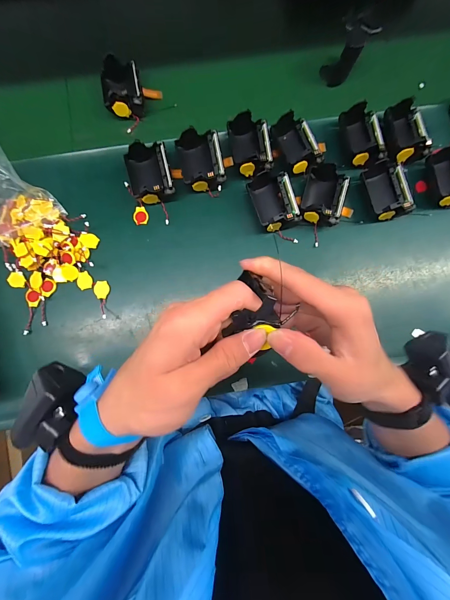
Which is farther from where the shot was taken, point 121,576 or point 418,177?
point 418,177

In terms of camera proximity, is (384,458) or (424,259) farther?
(424,259)

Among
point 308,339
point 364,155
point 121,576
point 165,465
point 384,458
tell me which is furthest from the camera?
point 364,155

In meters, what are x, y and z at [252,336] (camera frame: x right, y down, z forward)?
(0.018, 0.025, 0.180)

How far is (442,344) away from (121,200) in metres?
0.40

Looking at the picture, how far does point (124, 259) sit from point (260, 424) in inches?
12.25

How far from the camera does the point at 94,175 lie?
378 mm

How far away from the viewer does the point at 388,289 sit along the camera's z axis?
0.37 meters

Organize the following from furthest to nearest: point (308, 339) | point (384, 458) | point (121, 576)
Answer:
point (384, 458) > point (121, 576) > point (308, 339)

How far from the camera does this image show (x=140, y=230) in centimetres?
37.3

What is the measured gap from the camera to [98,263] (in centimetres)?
36.7

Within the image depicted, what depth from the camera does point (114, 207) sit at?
373mm

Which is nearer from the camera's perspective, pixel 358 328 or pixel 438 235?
pixel 358 328

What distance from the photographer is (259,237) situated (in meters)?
0.38

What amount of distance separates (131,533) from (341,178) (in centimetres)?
45.3

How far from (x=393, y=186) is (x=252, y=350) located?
13.45 inches

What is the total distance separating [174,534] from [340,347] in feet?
0.62

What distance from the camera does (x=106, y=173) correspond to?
37.8 cm

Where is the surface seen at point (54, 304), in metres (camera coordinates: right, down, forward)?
(-0.227, 0.005, 0.362)

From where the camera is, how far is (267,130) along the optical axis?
366 mm

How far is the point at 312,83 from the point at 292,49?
62mm

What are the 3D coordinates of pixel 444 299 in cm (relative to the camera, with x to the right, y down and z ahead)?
(30.5, -0.1, 37.5)

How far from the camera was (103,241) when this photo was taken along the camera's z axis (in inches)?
14.56
